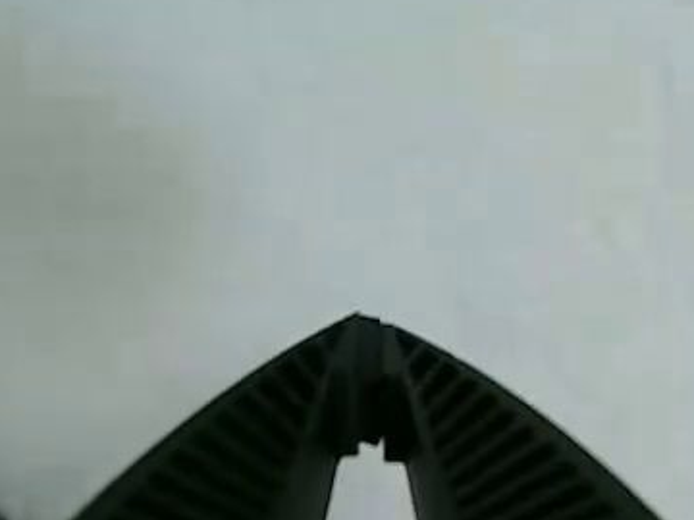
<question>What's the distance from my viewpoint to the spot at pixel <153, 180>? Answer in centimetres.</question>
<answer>18.2 cm, roughly.</answer>
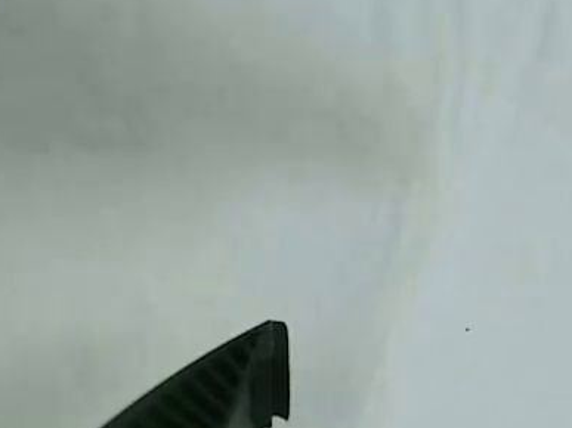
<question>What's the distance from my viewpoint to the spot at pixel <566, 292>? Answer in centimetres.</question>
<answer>18.0 cm, roughly.</answer>
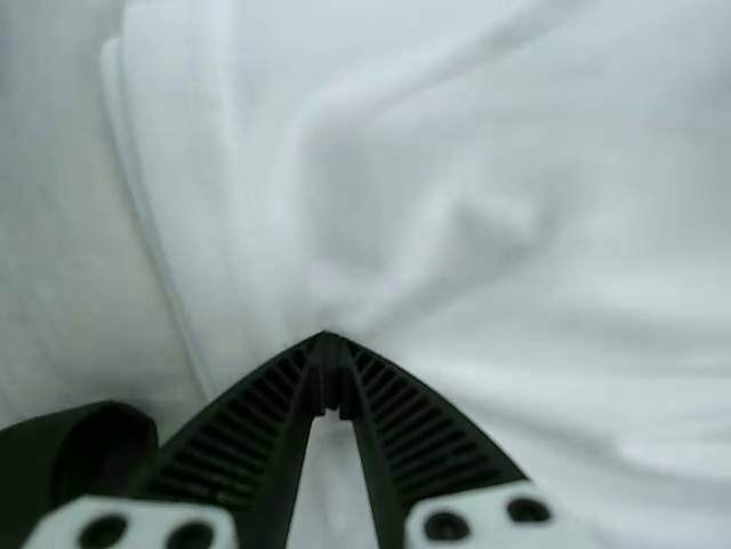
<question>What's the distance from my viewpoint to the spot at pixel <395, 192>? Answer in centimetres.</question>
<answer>14.6 cm, roughly.</answer>
